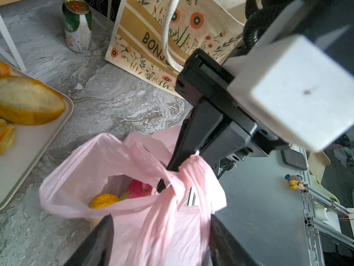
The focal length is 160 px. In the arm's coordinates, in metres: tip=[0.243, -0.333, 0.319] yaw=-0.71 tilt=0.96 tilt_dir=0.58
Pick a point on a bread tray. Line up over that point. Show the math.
Bread tray: pixel (19, 157)
Where the gripper would land: (160, 225)
Error right in the image: about -0.190 m
Error up in the image: about 0.103 m
Image right, in the arm's axes = (cos(yaw), sin(yaw)) = (cos(-0.71), sin(-0.71)) = (0.758, -0.652)
Image up, in the arm's axes = (-sin(yaw), cos(yaw)) = (0.652, 0.758)
Move = error right * image right + error up * image up = -0.190 * (0.758, -0.652) + 0.103 * (0.652, 0.758) = (-0.077, 0.202) m
Target = tip + move = (0.243, -0.333) + (-0.077, 0.202) = (0.166, -0.131) m
Distance to move = sqrt((-0.077)^2 + 0.202^2) = 0.216 m
Lined up before the move (within 0.02 m)? 0.216 >= 0.02, so no
